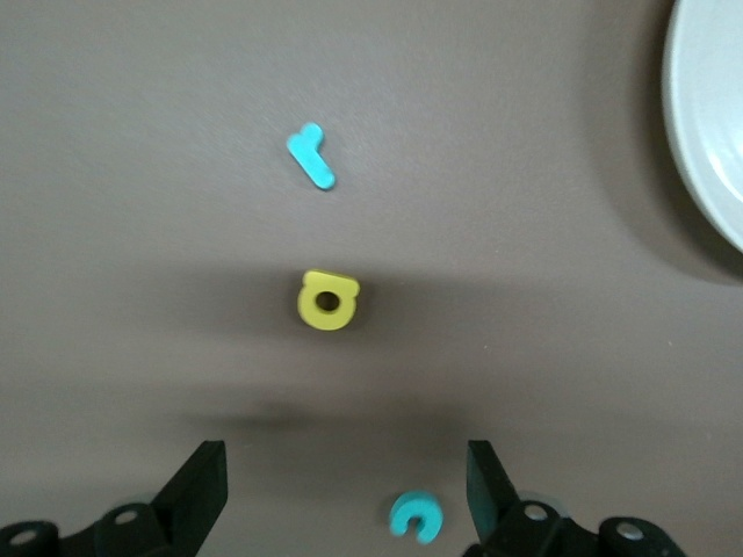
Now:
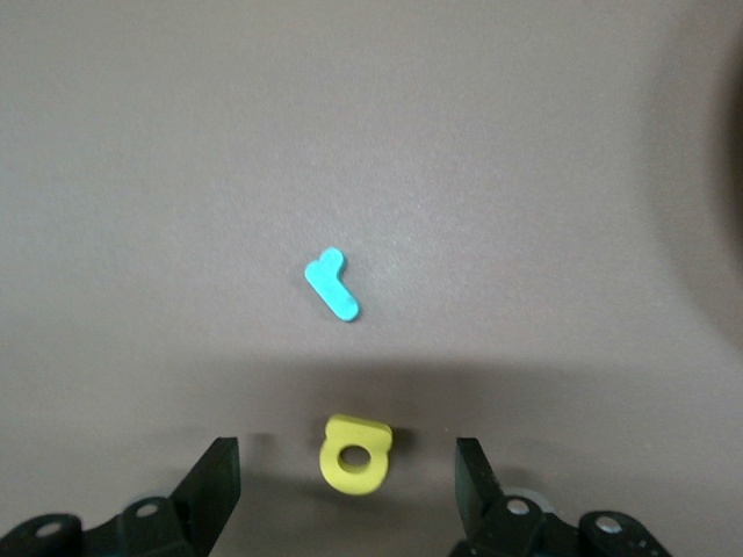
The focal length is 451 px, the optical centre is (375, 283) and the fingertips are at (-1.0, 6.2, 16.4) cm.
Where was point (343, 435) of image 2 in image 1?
[318, 284]
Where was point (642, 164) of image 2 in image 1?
[580, 68]
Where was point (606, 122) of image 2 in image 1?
[556, 25]
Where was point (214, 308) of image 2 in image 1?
[203, 172]
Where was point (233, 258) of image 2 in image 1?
[220, 127]
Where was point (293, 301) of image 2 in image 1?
[275, 169]
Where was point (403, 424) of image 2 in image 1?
[368, 277]
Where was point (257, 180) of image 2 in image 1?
[240, 53]
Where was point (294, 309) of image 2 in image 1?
[276, 176]
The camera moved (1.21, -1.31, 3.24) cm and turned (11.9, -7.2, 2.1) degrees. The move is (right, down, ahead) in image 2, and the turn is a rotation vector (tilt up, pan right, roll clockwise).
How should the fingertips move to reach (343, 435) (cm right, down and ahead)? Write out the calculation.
Same point in image 1: (318, 284)
Lens distortion: small
Corrected for the turn = (318, 284) rotated by (-11.9, 7.2, -2.1) degrees = (376, 380)
Parallax in y = 380 - 435 = -55 px
Pixels from centre = 380 - 283 = 97 px
Depth = (focal length · move down - pixels from centre · move ahead) / parallax = (451 · (-1.31) - 97 · 3.24) / (-55) = (-590.81 - 314.28) / (-55) = -905.09 / (-55) = 16.5 cm
Right of the camera = (x - centre x) · depth / focal length = (343 - 375) · 16.5 / 451 = -1.2 cm
Down from the camera = (y - centre y) · depth / focal length = (435 - 283) · 16.5 / 451 = 5.6 cm
Offset = (right, down, depth) - fingertips = (-1.2, 5.6, 16.5) - (-1.0, 6.2, 16.4) = (-0.2, -0.6, 0.1) cm
Between the fingers? yes
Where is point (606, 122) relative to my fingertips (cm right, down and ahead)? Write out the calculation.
Same point in image 1: (556, 25)
Lens distortion: small
Corrected for the turn = (556, 25) rotated by (-11.9, 7.2, -2.1) degrees = (597, 120)
Parallax in x = 597 - 606 = -9 px, too small to triangulate
Estimated depth ≈ 17.0 cm
Right of the camera = (x - centre x) · depth / focal length = (606 - 375) · 17.0 / 451 = 8.7 cm
Down from the camera = (y - centre y) · depth / focal length = (122 - 283) · 17.0 / 451 = -6.1 cm
Offset = (right, down, depth) - fingertips = (8.7, -6.1, 17.0) - (-1.0, 6.2, 16.4) = (9.7, -12.3, 0.6) cm
Between the fingers? no
